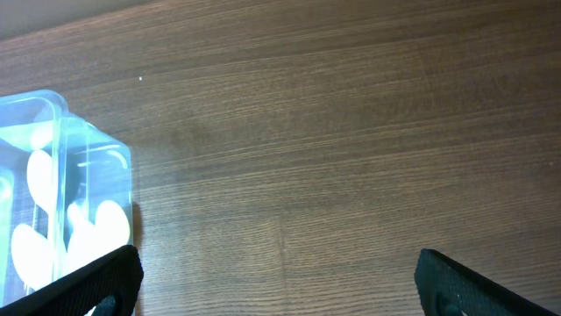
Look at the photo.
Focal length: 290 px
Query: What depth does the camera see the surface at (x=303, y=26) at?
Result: 12.1 inches
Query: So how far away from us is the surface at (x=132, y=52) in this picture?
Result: 12.9 inches
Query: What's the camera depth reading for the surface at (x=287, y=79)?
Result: 11.6 inches
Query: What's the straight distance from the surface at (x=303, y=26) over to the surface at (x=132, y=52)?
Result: 7.8 inches
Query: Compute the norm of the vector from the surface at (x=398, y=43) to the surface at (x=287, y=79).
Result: 4.7 inches
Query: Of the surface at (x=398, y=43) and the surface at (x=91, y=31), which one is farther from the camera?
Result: The surface at (x=91, y=31)
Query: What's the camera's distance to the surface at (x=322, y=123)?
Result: 11.0 inches
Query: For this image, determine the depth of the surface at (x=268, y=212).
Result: 10.4 inches
